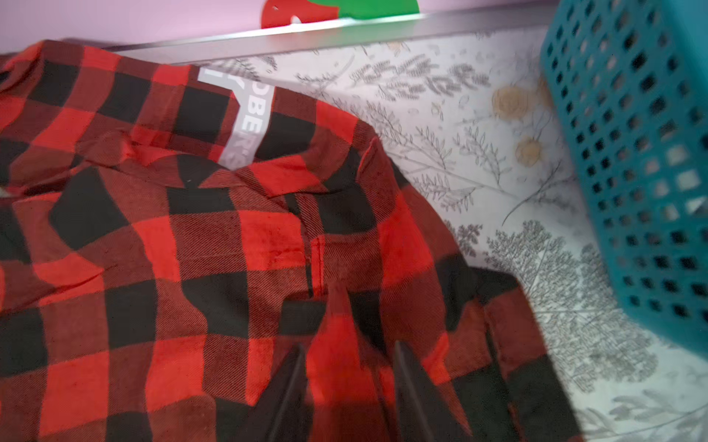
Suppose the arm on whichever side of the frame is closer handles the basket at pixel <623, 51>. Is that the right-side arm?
Yes
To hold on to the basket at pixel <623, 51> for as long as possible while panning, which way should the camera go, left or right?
Right
